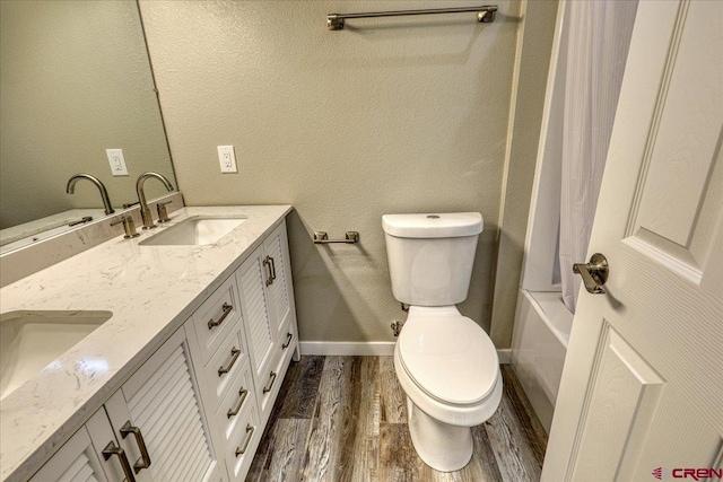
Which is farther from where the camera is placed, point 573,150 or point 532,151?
point 532,151

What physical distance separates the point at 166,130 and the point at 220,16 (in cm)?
55

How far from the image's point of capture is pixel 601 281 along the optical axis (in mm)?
713

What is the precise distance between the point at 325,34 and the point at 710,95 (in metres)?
1.28

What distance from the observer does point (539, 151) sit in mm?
1432

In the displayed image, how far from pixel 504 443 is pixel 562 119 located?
4.39 feet

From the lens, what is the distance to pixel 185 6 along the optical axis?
1.38 meters

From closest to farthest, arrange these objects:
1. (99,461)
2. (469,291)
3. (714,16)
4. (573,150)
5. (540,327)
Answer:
(714,16), (99,461), (573,150), (540,327), (469,291)

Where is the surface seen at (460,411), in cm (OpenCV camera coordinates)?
(31, 53, 105)

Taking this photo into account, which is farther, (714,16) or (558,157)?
(558,157)

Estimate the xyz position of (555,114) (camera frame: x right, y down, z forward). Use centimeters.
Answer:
(78, -51, 134)

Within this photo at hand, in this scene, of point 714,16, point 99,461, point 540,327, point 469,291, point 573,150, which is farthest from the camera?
point 469,291

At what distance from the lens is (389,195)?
1579 millimetres

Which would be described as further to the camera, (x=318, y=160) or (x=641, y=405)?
(x=318, y=160)

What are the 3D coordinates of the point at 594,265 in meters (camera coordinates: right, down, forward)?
(0.51, 0.05, 0.73)

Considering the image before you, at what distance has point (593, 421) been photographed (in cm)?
76

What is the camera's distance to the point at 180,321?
2.51ft

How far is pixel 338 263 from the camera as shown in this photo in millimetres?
1727

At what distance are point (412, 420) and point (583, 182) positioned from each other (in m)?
1.13

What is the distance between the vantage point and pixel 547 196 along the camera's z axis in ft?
4.81

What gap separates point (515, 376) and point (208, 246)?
158 cm

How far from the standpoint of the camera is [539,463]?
4.19ft

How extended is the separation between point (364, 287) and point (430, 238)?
0.50m
